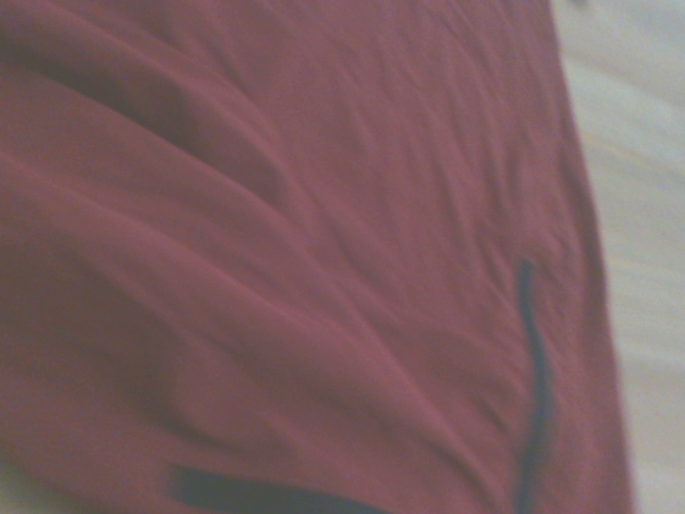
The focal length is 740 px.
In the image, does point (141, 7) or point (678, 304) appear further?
point (678, 304)

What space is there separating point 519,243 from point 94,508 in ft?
0.685

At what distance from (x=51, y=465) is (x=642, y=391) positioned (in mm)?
260

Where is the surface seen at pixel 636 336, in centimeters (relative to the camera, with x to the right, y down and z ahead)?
(14.0, 3.8, 35.8)

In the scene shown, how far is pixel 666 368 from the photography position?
14.18 inches

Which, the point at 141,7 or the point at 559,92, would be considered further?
the point at 559,92

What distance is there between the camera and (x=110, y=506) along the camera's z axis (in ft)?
0.674

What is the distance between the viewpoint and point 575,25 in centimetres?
43.1

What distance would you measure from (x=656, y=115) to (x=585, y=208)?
0.368 ft

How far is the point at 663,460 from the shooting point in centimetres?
33.5

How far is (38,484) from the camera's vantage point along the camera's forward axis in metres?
0.202

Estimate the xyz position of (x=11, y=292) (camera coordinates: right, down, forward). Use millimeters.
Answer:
(-95, 10, 212)

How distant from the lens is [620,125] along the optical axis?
0.418 meters

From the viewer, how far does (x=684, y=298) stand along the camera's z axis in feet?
1.275

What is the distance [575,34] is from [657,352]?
18.6cm

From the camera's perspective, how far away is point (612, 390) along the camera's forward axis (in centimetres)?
33.2

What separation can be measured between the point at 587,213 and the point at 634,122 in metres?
0.090

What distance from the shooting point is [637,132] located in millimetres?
424

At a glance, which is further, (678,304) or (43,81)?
(678,304)

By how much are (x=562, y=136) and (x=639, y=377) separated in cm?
12.6

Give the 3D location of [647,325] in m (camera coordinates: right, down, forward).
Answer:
(0.148, 0.033, 0.365)
